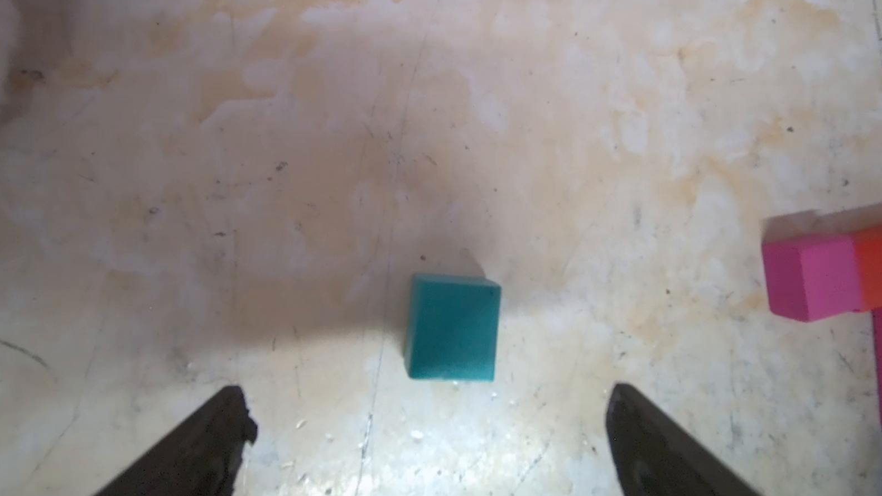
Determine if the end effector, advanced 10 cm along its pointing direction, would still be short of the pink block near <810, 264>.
No
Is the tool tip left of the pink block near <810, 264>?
Yes
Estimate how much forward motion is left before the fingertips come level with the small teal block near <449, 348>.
Close to 0.027 m.
